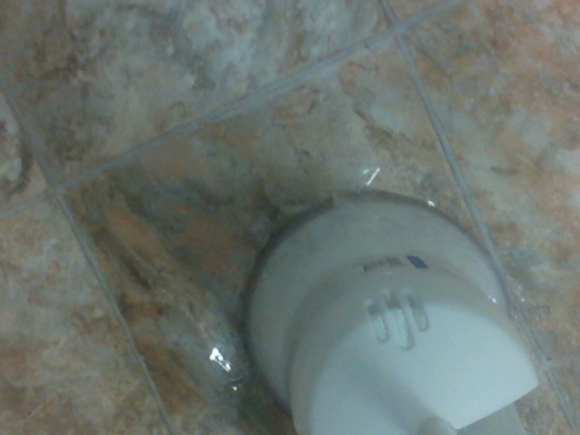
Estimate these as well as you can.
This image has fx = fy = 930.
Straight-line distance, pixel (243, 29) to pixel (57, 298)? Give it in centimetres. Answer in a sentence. It's about 17.3 centimetres.
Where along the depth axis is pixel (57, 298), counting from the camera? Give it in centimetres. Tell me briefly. About 49.7 centimetres.
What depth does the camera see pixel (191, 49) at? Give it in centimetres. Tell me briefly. Roughly 48.3 centimetres.
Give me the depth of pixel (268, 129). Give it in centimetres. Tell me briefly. 48.8 centimetres from the camera.
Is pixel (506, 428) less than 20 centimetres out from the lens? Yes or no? no
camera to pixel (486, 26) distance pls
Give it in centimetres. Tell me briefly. 48.1 centimetres or so.
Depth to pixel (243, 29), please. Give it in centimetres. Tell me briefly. Maybe 48.2 centimetres.
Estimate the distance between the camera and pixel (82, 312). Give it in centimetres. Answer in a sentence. It's 49.9 centimetres away.
